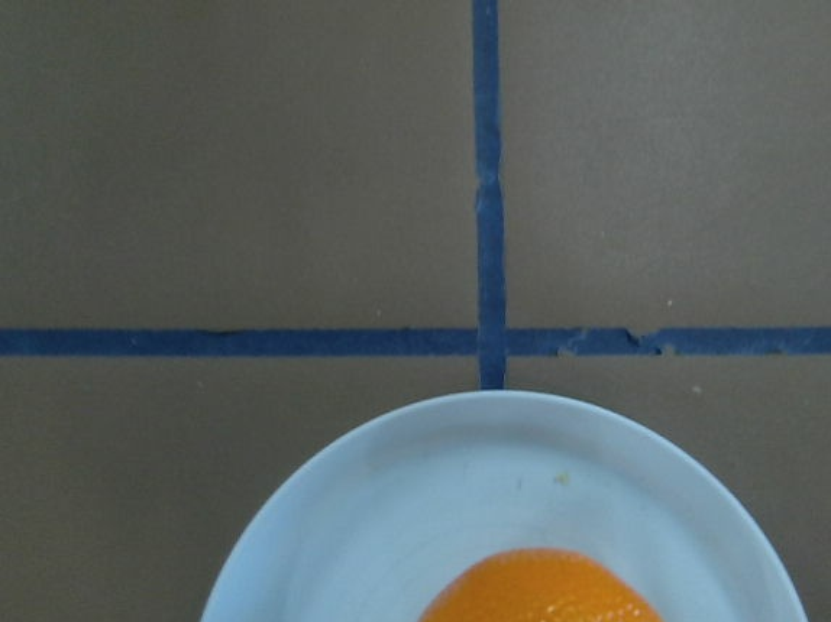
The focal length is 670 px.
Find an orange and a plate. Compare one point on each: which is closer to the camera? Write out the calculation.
Orange: pixel (526, 608), depth ≈ 18.2 cm
Plate: pixel (452, 480), depth ≈ 21.9 cm
Compare the depths: 18.2 < 21.9
Answer: orange
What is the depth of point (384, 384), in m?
0.231
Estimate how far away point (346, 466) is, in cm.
21.1
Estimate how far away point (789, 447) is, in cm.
22.7
